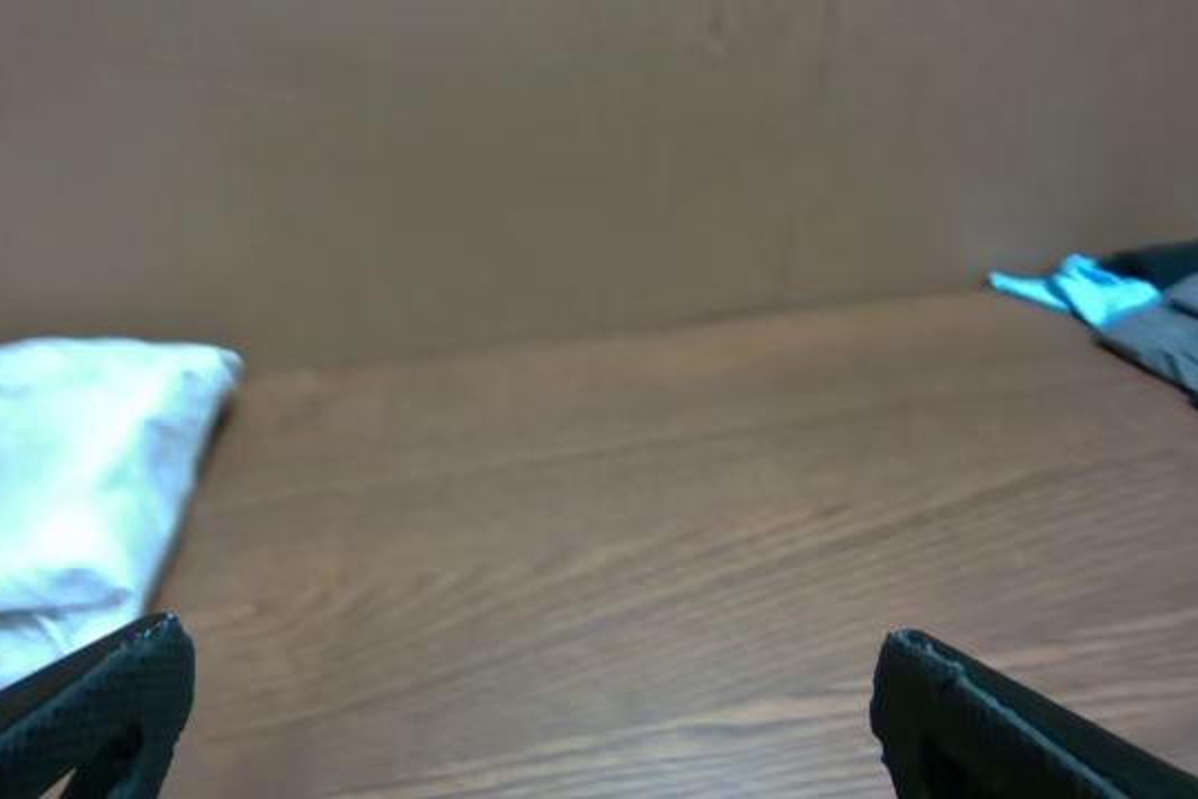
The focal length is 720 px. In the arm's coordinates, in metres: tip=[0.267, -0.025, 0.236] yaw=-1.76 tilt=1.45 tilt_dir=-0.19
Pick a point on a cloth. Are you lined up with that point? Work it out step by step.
Cloth: at (14, 462)
Where the gripper would land if it went straight down: below the image
Error right in the image ~ -0.308 m
Error up in the image ~ 0.269 m
Image right, in the arm's axes = (cos(yaw), sin(yaw)) = (cos(-1.76), sin(-1.76)) = (-0.188, -0.982)
Image up, in the arm's axes = (-sin(yaw), cos(yaw)) = (0.982, -0.188)
Move = error right * image right + error up * image up = -0.308 * (-0.188, -0.982) + 0.269 * (0.982, -0.188) = (0.322, 0.252) m
Target = tip + move = (0.267, -0.025) + (0.322, 0.252) = (0.589, 0.227) m
Length of the move = sqrt(0.322**2 + 0.252**2) = 0.409 m
Lined up (within 0.02 m)? 0.409 >= 0.02, so no
